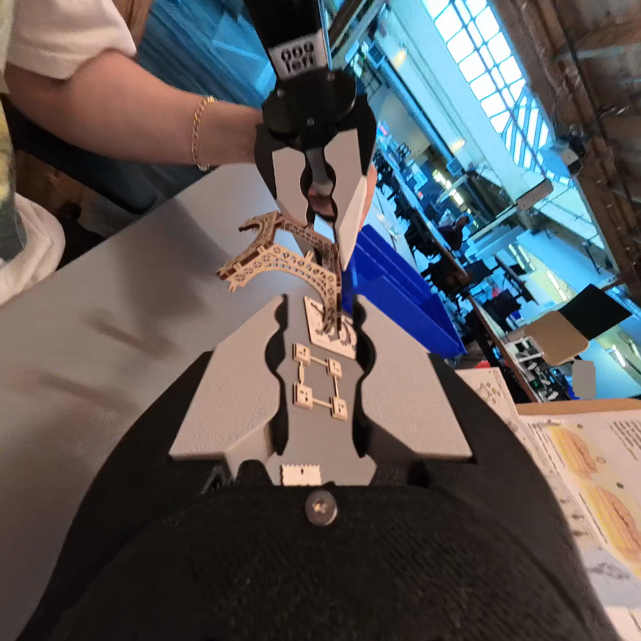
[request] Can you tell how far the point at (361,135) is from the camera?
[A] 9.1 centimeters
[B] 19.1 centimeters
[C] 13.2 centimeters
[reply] B
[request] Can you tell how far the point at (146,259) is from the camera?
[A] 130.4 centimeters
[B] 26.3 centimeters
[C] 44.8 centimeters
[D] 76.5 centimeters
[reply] B
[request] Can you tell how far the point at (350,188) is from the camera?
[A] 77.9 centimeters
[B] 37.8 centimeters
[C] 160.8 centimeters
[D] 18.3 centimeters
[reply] D
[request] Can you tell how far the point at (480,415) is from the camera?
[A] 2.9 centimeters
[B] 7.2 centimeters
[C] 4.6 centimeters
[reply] B
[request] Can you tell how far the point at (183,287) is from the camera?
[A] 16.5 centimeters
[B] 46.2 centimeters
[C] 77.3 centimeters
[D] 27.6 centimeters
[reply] D
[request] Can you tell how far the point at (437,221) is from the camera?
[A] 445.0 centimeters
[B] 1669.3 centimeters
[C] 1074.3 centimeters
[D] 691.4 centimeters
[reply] A
